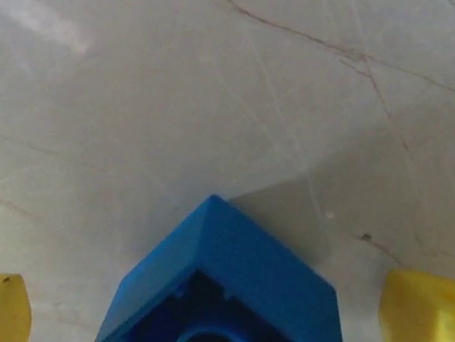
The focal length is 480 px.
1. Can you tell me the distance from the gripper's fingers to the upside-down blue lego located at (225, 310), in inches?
0.5 in
